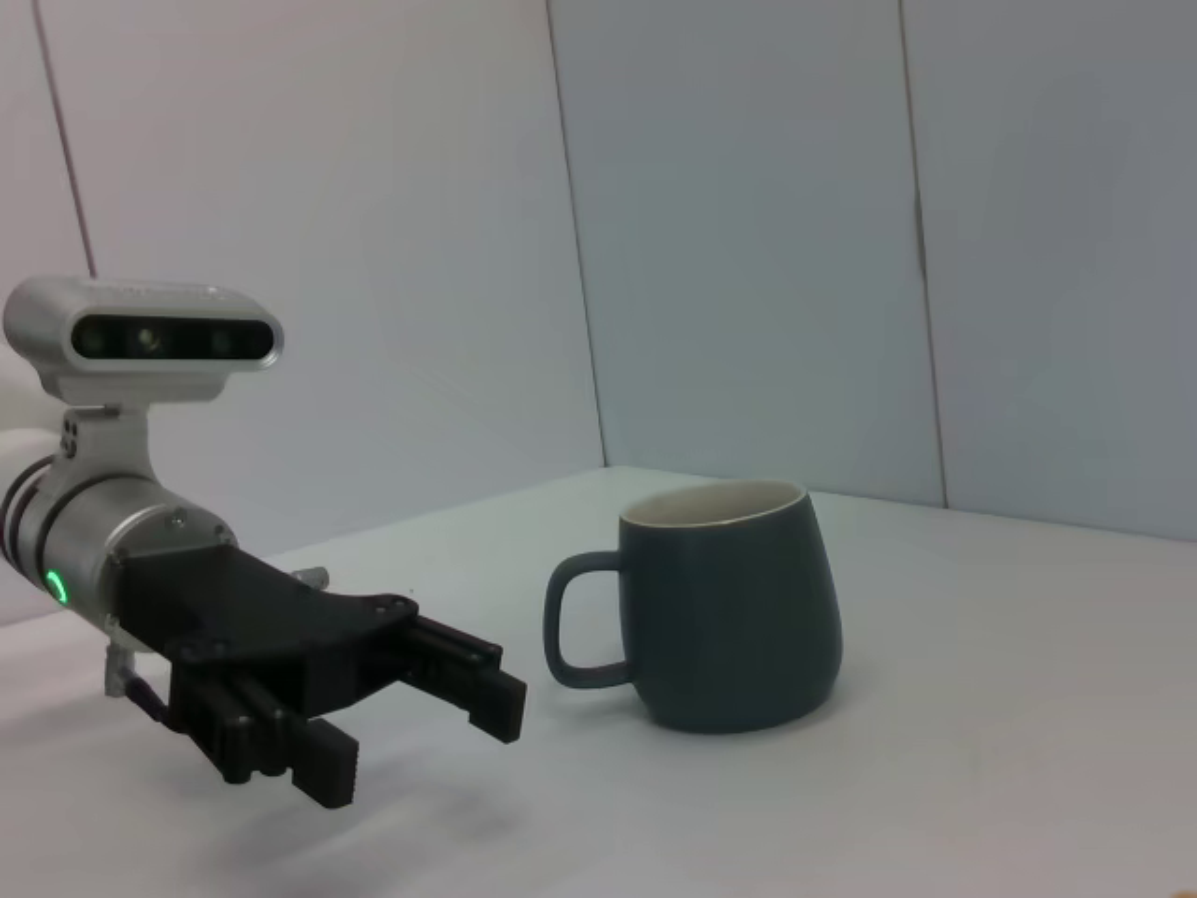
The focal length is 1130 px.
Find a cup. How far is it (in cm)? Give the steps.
Location: (730, 612)
Edges: (545, 640), (833, 588)
Size in pixels = sqrt((833 - 545)^2 + (640 - 588)^2) = 293 px
Physical size ≈ 13.2 cm
Depth = focal length * physical size / size in pixels = 1130 * 13.2 / 293 = 50.9 cm
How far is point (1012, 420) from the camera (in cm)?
69.6
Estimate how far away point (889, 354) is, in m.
0.762
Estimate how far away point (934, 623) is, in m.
0.563
